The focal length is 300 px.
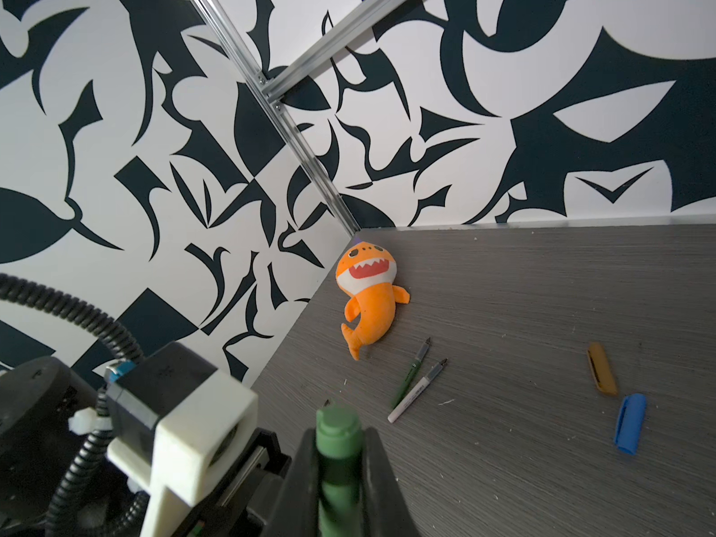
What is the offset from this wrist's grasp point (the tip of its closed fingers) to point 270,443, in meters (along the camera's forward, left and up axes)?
(0.087, 0.047, -0.049)

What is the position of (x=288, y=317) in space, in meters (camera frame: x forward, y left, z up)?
(0.816, 0.195, -0.127)

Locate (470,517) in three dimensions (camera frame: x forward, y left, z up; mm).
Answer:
(336, -122, -256)

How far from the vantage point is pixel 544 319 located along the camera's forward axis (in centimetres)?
43.9

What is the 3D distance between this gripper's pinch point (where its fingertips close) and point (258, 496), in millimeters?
87

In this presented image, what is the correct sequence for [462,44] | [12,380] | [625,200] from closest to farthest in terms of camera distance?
[12,380], [462,44], [625,200]

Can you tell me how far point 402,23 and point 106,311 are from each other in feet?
2.276

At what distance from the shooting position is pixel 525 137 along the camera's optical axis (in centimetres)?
49.8

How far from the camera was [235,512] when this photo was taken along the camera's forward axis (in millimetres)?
141

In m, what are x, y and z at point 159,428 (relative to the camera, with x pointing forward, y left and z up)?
(0.095, 0.066, -0.050)

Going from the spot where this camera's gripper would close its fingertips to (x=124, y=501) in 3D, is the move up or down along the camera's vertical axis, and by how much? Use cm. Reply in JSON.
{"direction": "down", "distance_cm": 7.1}

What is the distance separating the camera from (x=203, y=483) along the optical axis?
10.0 cm

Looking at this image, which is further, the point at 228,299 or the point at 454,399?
the point at 228,299

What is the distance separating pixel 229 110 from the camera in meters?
0.670

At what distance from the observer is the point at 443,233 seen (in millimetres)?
675

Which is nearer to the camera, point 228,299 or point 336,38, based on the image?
point 336,38

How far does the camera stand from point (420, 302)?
579 mm

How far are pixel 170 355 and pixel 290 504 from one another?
8.3 cm

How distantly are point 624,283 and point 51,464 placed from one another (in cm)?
57.5

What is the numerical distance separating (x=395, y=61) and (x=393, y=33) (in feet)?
0.123

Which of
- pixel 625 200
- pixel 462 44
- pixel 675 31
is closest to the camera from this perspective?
pixel 675 31

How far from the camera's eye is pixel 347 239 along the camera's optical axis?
938 mm

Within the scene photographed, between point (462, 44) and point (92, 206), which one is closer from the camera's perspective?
point (462, 44)

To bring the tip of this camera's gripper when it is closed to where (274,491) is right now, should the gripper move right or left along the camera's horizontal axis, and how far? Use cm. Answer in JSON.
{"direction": "left", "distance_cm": 3.5}

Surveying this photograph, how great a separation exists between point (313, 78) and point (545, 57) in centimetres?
41.6

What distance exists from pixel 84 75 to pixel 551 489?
0.873 m

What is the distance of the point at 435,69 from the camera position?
0.494m
